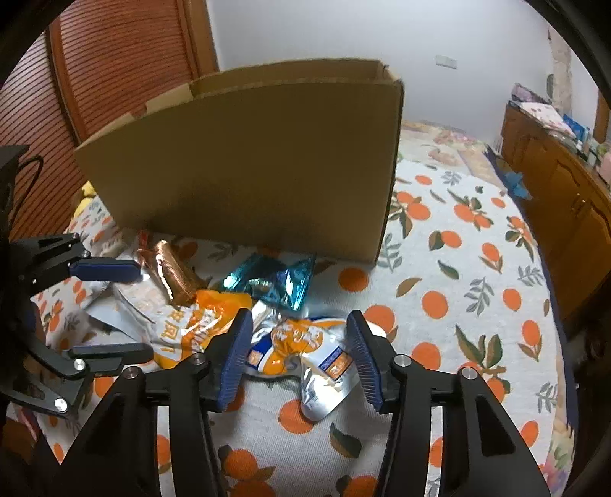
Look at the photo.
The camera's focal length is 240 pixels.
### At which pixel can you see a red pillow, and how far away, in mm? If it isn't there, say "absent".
absent

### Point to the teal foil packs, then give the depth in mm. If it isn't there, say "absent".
<275, 276>, 150 mm

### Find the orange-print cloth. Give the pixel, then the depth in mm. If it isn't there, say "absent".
<438, 306>, 137 mm

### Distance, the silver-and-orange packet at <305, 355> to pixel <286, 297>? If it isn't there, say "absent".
approx. 39 mm

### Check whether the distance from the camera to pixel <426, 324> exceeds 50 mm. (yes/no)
yes

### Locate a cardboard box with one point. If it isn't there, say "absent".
<248, 168>

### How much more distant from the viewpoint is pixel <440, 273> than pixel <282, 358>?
approx. 34 mm

